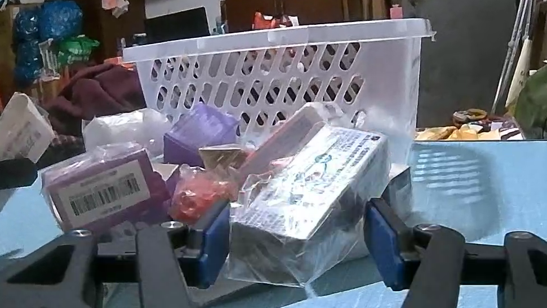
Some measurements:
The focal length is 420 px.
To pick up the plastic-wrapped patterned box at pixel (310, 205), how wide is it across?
0.036 m

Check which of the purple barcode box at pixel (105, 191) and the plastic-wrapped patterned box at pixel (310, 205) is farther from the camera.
the purple barcode box

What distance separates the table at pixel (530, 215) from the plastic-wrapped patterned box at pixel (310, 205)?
0.193 m

